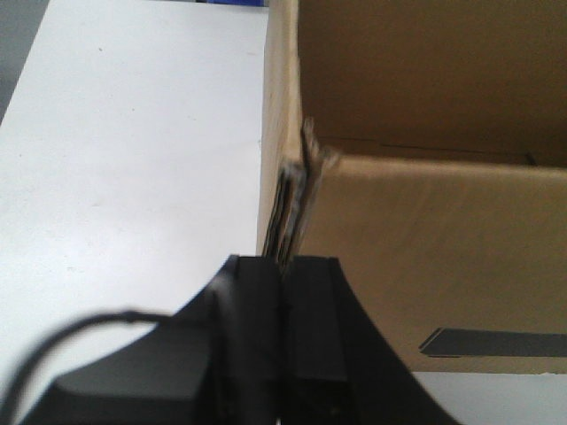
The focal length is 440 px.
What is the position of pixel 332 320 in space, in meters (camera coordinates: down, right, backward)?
(0.025, 0.012, -0.085)

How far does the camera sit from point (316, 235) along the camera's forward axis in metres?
0.14

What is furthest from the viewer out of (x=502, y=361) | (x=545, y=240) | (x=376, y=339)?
(x=502, y=361)

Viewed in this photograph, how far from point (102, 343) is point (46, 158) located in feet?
0.70

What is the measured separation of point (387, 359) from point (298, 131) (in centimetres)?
7.0

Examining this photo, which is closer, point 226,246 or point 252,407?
point 252,407

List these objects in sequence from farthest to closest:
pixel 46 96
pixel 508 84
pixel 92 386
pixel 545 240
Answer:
1. pixel 46 96
2. pixel 508 84
3. pixel 545 240
4. pixel 92 386

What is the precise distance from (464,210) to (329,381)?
0.09 metres

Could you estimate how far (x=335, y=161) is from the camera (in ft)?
0.39

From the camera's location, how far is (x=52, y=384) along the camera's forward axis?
0.198 ft

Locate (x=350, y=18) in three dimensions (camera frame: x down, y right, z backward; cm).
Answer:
(-13.3, 5.9, -33.6)

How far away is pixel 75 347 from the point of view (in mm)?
363

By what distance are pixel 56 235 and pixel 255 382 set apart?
39.7 cm

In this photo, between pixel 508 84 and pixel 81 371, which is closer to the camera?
pixel 81 371

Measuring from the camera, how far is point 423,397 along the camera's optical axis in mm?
68

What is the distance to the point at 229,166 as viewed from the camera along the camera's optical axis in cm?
49.2

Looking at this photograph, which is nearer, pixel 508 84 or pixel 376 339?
pixel 376 339

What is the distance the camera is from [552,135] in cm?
45.3

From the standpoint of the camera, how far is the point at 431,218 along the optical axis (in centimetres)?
13.8

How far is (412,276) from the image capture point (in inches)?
6.98

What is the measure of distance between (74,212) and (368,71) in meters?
0.31

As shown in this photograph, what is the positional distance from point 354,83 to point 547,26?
6.11 inches

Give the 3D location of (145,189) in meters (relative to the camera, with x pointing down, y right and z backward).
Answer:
(-0.002, -0.135, -0.461)
